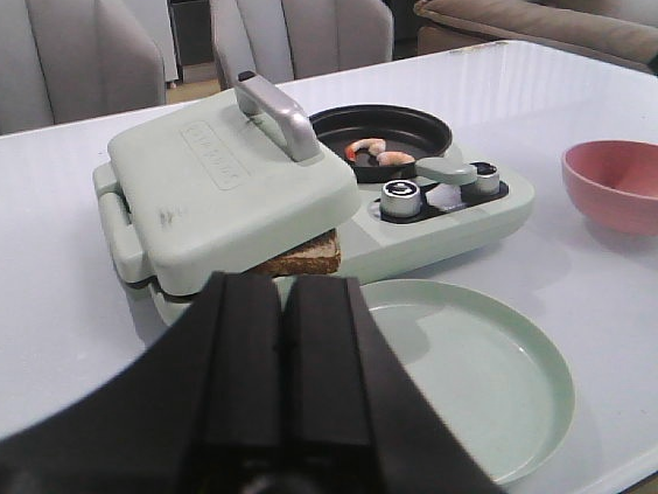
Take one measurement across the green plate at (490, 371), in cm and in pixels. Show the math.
Real size ≈ 15.6 cm
Opposite edges: (422, 280), (551, 452)
Size in pixels = √((551 - 422)² + (452 - 280)²) = 215 px
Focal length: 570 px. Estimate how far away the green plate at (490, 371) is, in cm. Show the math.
Distance = focal length · real size / size in pixels = 570 · 15.6 / 215 = 41.4 cm
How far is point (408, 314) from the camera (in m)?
0.457
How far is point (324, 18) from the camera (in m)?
1.466
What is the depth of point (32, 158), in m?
0.789
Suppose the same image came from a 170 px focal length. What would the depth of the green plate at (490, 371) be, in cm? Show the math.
Distance = focal length · real size / size in pixels = 170 · 15.6 / 215 = 12.3 cm
